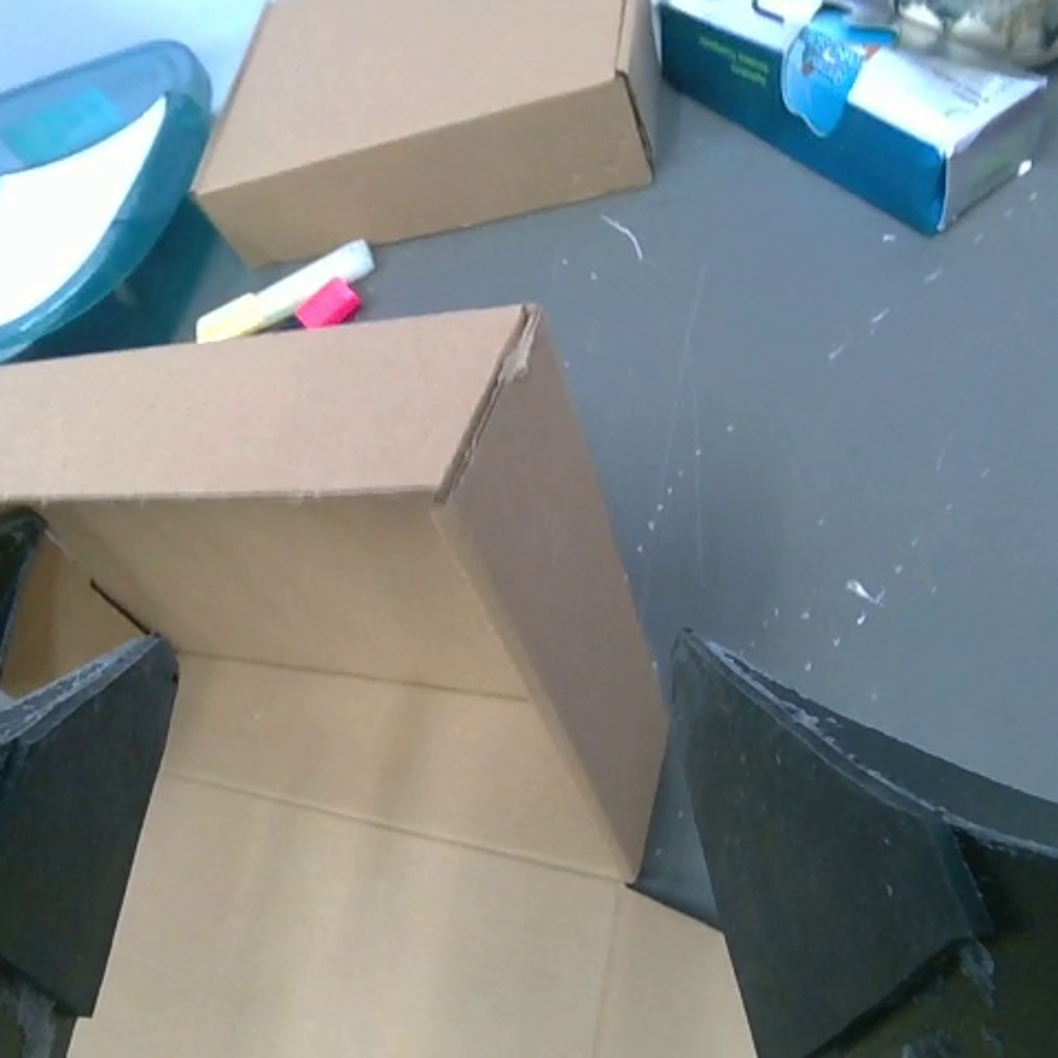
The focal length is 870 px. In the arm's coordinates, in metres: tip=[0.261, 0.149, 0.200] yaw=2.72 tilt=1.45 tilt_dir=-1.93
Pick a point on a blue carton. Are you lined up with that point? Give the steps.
Blue carton: pixel (920, 133)
Where the gripper would land if lowered straight down: (614, 817)
Error right in the image ≈ 0.145 m
Error up in the image ≈ 0.249 m
Image right, in the arm's axes = (cos(yaw), sin(yaw)) = (cos(2.72), sin(2.72)) = (-0.912, 0.409)
Image up, in the arm's axes = (-sin(yaw), cos(yaw)) = (-0.409, -0.912)
Move = error right · image right + error up · image up = 0.145 · (-0.912, 0.409) + 0.249 · (-0.409, -0.912) = (-0.234, -0.168) m
Target = tip + move = (0.261, 0.149) + (-0.234, -0.168) = (0.027, -0.019) m
Distance to move = √((-0.234)² + (-0.168)²) = 0.288 m
Lined up (within 0.02 m)? 0.288 ≥ 0.02, so no
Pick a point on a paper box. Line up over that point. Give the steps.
Paper box: pixel (382, 120)
Where the gripper would land if lowered straight down: (614, 817)
Error right in the image ≈ -0.083 m
Error up in the image ≈ 0.367 m
Image right, in the arm's axes = (cos(yaw), sin(yaw)) = (cos(2.72), sin(2.72)) = (-0.912, 0.409)
Image up, in the arm's axes = (-sin(yaw), cos(yaw)) = (-0.409, -0.912)
Move = error right · image right + error up · image up = -0.083 · (-0.912, 0.409) + 0.367 · (-0.409, -0.912) = (-0.074, -0.369) m
Target = tip + move = (0.261, 0.149) + (-0.074, -0.369) = (0.187, -0.220) m
Distance to move = √((-0.074)² + (-0.369)²) = 0.376 m
Lined up to begin with (within 0.02 m)? 0.376 ≥ 0.02, so no
